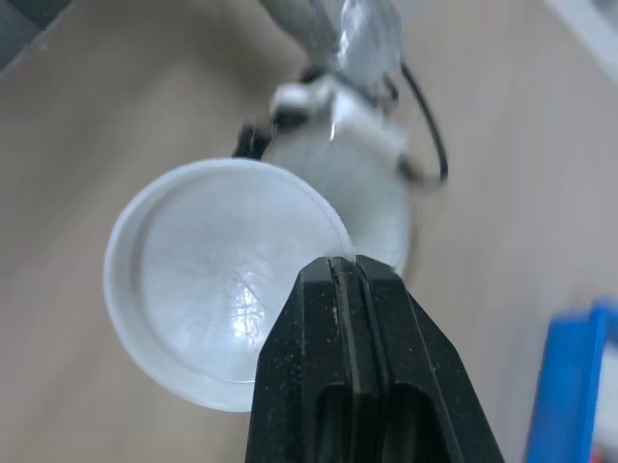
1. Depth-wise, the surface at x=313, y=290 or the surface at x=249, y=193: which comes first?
The surface at x=313, y=290
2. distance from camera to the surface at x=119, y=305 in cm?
Roughly 9.7cm
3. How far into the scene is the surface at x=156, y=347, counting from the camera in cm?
Roughly 10.3cm
